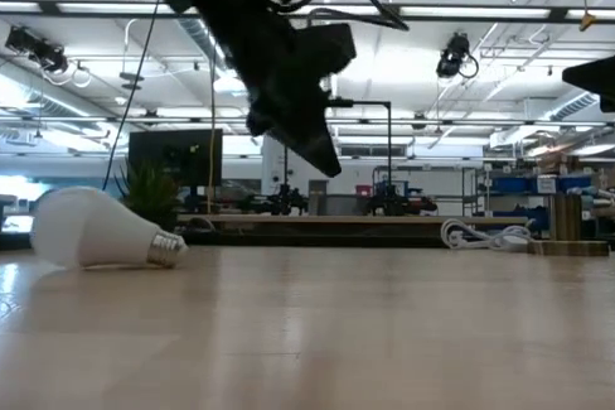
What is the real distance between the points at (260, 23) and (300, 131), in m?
0.10
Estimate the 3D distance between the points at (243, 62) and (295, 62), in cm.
8.5
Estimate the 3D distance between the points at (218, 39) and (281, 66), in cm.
11.1
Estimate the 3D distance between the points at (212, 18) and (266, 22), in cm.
4.6
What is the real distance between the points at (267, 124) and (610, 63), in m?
0.35
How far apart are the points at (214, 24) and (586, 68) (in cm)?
34.7
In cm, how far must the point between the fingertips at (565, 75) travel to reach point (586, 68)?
1.9
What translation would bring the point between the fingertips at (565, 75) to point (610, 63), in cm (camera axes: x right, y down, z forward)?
3.1, -0.5, -2.1
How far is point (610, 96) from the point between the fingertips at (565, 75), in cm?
5.0
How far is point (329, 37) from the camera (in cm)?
30.1
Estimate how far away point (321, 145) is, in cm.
37.8
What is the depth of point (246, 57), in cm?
35.2
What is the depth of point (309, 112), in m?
0.37
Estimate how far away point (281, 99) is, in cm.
30.1
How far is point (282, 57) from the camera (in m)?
0.29
